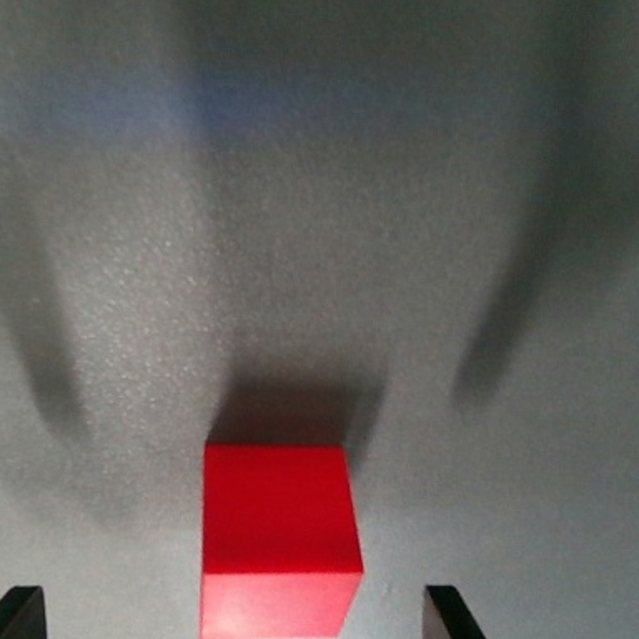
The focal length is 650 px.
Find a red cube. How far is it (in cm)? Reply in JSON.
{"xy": [283, 561], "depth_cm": 13.8}
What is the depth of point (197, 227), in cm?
11.0
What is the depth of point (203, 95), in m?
0.094
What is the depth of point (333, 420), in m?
0.151
